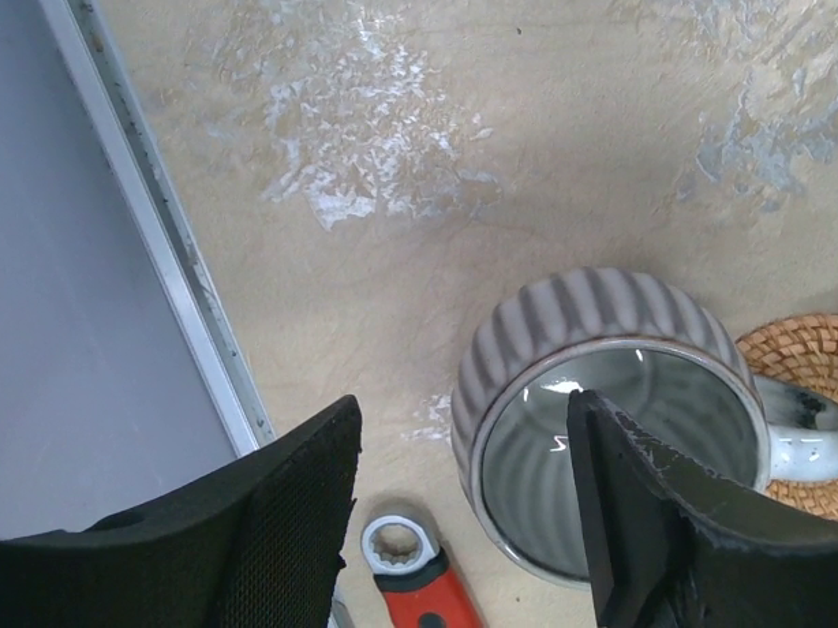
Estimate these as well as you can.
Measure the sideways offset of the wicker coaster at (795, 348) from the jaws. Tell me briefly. Should be 12.4cm right.
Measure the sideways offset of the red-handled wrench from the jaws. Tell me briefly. Should be 3.0cm left.
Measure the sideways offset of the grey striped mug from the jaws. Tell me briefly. Should be 3.4cm right.
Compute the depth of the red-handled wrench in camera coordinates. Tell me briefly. Depth: 25.2cm.
